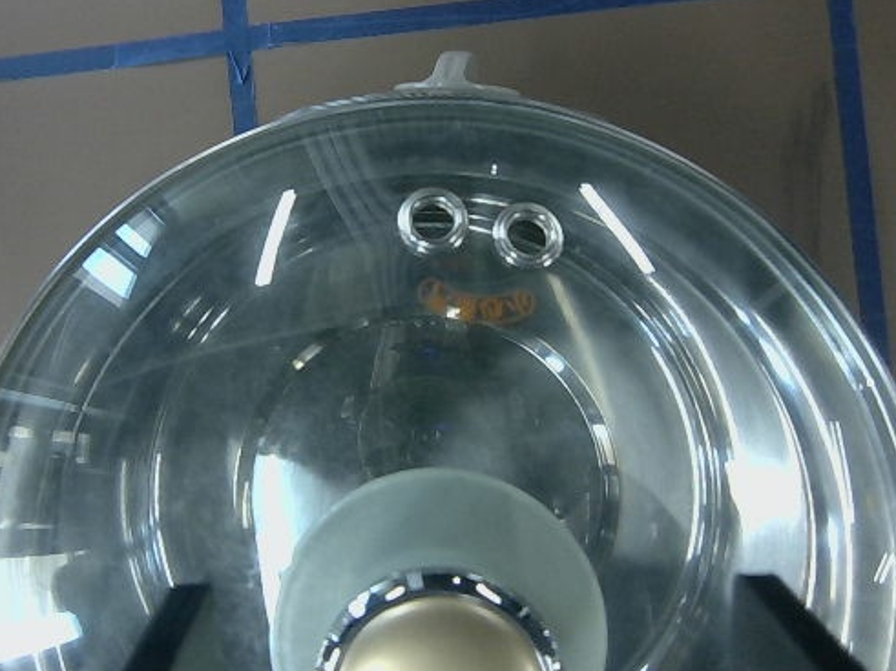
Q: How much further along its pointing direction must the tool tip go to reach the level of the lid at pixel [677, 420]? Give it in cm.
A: Something like 9.1 centimetres.
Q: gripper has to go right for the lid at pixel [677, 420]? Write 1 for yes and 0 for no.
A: 1
